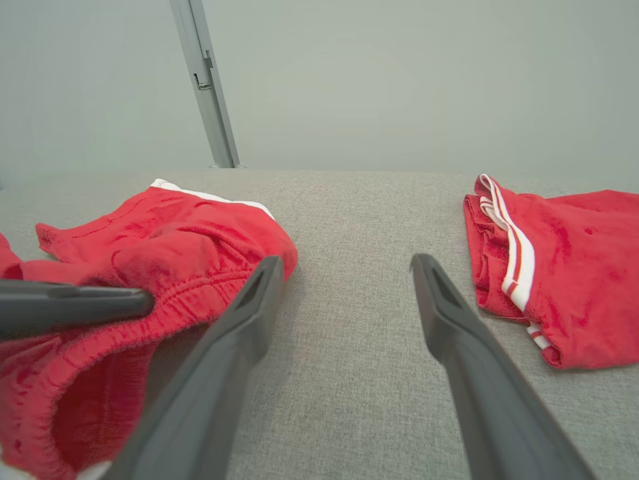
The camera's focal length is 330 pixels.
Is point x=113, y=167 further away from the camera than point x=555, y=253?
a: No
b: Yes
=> b: Yes
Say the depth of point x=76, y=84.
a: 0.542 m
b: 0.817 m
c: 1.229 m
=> b: 0.817 m
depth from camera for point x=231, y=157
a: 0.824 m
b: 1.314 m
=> a: 0.824 m
